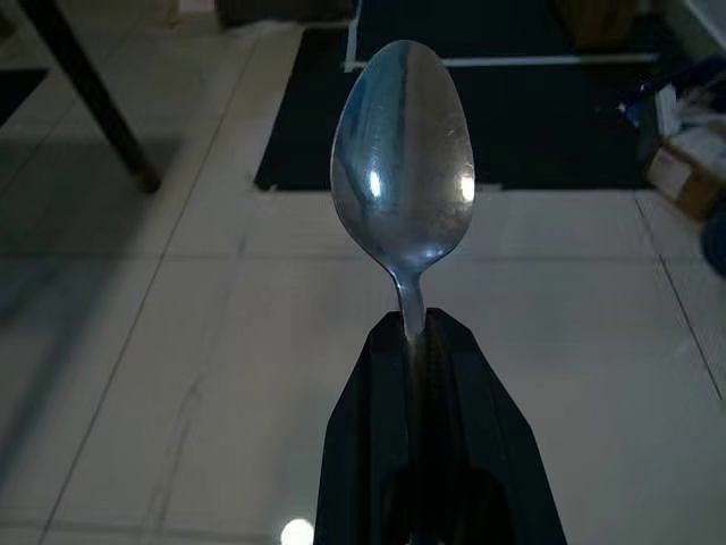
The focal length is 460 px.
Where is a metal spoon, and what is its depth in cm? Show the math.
Location: (404, 159)
Endpoints: (340, 218), (470, 218)
Apparent size = 470 - 340 = 130 px
True size: about 3.6 cm
Depth = focal length * true size / apparent size = 460 * 3.6 / 130 = 12.7 cm
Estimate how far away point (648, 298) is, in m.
0.891
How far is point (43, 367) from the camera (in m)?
0.914
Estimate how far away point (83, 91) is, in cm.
98.2
